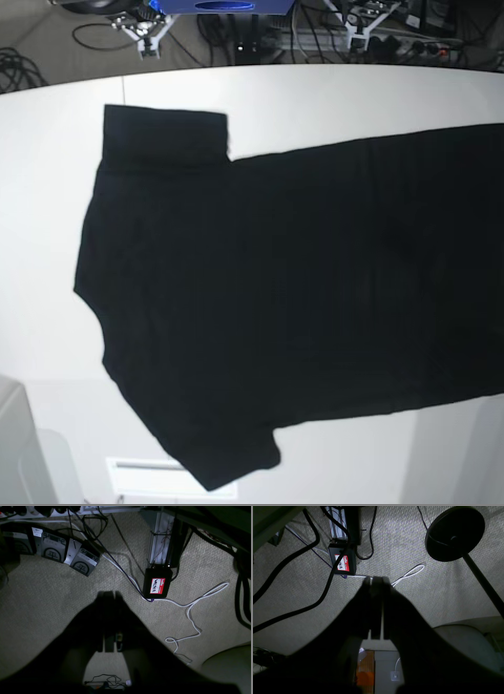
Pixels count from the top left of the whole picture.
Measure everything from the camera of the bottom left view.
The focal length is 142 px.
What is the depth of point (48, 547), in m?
0.464
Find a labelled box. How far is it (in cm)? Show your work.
Location: (157, 584)
Endpoints: (155, 598), (159, 565)
Apparent size = sqrt((159 - 155)**2 + (598 - 565)**2) = 33 px
Real size ~ 12.1 cm
Depth = focal length * real size / apparent size = 142 * 12.1 / 33 = 52.1 cm
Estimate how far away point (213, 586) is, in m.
0.534
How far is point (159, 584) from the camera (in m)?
0.491
